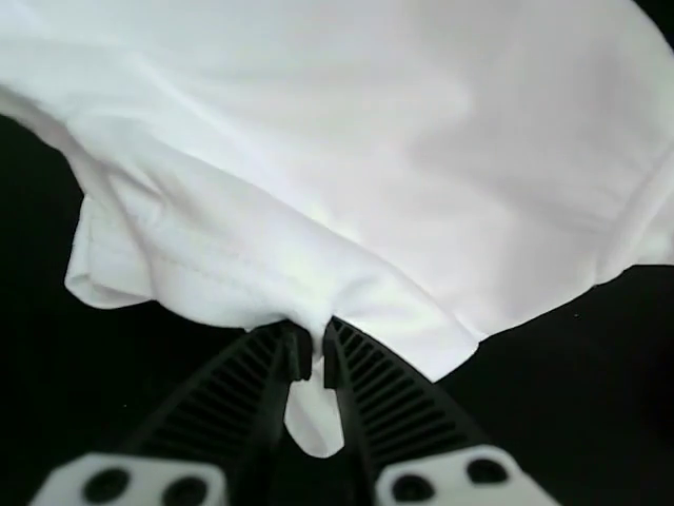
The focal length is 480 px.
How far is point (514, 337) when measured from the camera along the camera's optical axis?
0.188 metres

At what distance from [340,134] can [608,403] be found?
160 millimetres

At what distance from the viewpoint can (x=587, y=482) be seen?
0.216 metres

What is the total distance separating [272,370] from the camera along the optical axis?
10.4 centimetres

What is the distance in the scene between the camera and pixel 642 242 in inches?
6.89

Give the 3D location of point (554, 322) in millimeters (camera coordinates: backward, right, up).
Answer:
(-188, 87, -30)

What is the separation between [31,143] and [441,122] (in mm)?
135

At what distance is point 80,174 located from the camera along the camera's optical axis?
15.4 centimetres

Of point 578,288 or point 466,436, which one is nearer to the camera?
point 466,436

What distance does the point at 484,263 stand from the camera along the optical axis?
17.5 centimetres

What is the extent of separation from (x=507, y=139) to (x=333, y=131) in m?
0.059

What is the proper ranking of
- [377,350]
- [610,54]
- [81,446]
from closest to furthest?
1. [377,350]
2. [610,54]
3. [81,446]

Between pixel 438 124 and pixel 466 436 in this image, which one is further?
pixel 438 124

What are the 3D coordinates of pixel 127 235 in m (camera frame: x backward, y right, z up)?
(-0.157, -0.067, 0.003)

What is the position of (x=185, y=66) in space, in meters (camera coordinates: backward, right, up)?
(-0.151, -0.046, 0.056)

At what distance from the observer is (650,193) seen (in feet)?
0.558

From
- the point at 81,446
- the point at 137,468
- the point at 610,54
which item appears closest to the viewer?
the point at 137,468

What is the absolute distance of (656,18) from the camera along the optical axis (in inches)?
6.08

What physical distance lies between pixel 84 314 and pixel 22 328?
2.4 cm

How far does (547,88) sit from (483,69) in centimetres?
2.3

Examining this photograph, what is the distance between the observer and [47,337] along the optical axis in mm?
179

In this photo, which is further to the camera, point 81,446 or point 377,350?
point 81,446

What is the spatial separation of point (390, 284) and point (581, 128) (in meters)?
0.083
